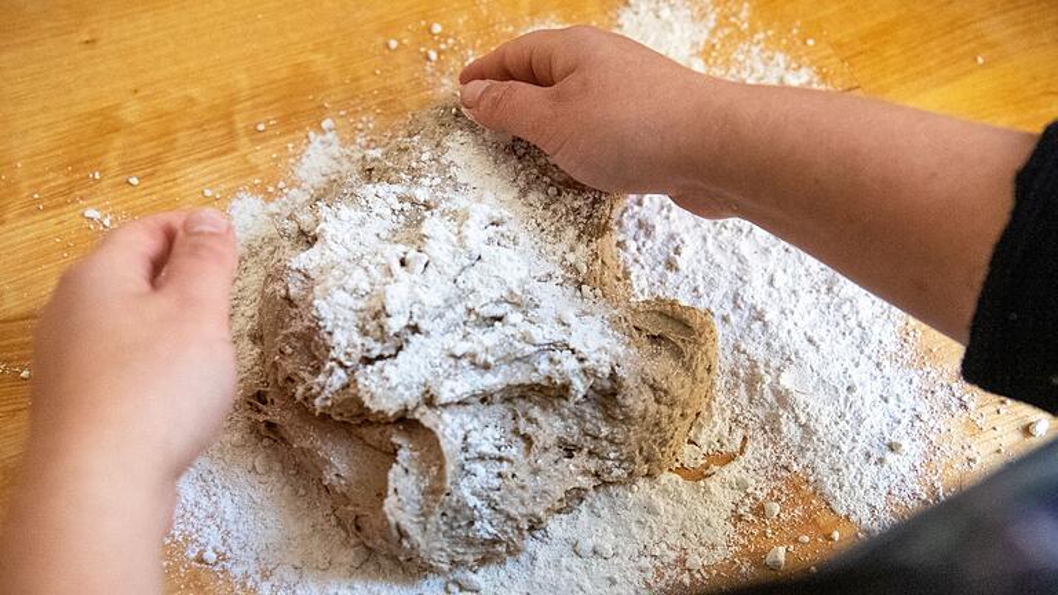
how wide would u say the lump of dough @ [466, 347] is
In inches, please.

7.9 inches

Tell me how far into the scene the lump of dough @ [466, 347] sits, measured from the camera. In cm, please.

54.8 centimetres

